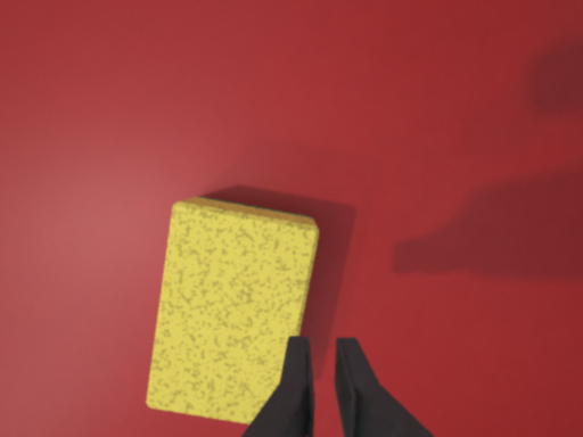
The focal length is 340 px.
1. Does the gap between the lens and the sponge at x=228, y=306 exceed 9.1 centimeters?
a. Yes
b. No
a
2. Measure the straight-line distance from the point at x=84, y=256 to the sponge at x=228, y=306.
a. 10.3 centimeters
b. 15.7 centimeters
a
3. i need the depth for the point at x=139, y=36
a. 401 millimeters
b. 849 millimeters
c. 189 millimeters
c
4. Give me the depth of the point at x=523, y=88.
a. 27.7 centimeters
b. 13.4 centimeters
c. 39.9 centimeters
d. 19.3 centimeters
d
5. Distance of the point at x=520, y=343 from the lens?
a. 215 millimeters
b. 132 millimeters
a
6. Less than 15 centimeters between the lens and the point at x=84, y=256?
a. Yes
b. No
b
